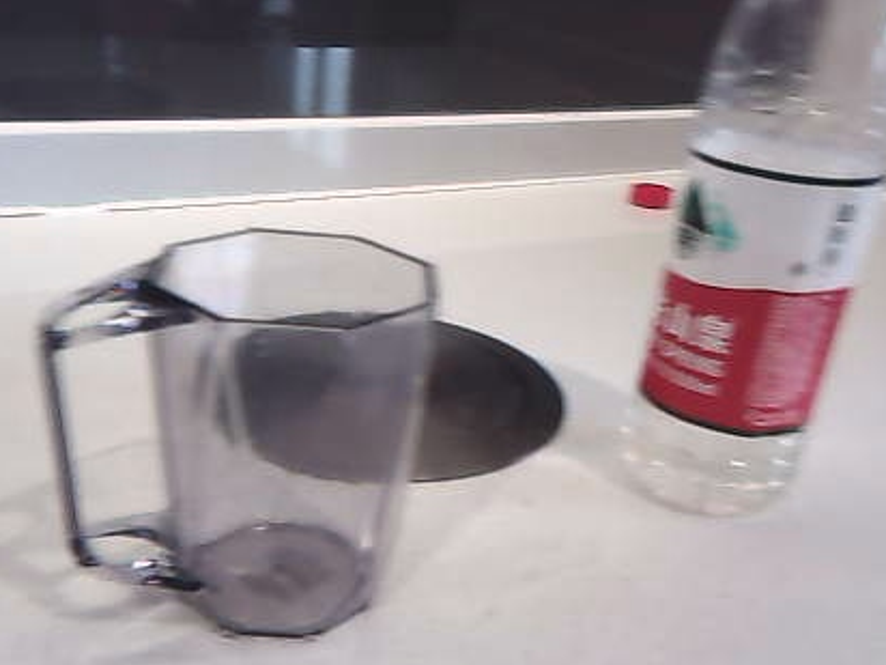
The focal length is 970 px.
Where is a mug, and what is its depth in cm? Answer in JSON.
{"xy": [291, 336], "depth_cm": 24.0}
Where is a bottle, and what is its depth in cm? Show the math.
Location: (807, 93)
Edges: (691, 156), (878, 205)
Size in pixels = sqrt((878 - 691)^2 + (205 - 156)^2) = 193 px
Real size ≈ 6.1 cm
Depth = focal length * real size / size in pixels = 970 * 6.1 / 193 = 30.7 cm
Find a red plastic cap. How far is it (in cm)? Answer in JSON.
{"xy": [652, 196], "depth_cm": 77.7}
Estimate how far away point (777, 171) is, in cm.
31.1
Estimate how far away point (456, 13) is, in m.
0.748
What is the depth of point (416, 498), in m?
0.362
